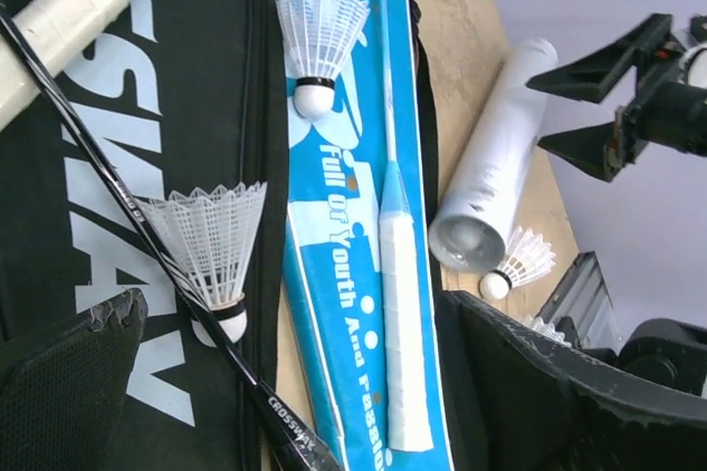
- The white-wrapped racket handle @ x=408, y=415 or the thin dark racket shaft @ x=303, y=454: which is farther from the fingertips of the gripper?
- the white-wrapped racket handle
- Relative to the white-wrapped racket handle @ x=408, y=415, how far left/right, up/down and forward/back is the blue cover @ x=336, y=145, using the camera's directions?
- left: 4.6cm, up: 18.2cm and forward: 2.9cm
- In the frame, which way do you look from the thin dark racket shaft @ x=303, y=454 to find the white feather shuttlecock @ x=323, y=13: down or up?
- up
